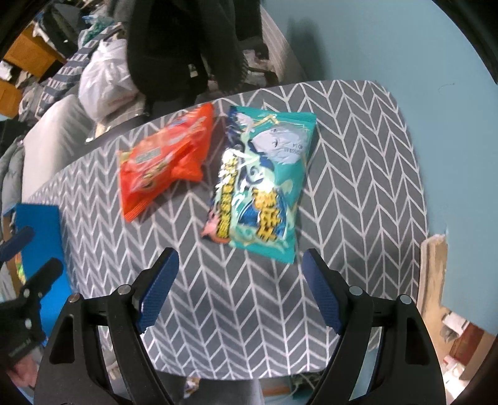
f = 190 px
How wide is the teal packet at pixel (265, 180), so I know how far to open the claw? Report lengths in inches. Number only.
3.4
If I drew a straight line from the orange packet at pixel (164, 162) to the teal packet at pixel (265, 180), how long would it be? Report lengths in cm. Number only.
9.8
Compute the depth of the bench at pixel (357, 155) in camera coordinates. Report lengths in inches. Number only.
7.4
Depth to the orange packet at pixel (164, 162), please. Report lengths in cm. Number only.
17.3
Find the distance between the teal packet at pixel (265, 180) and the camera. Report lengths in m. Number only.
0.179
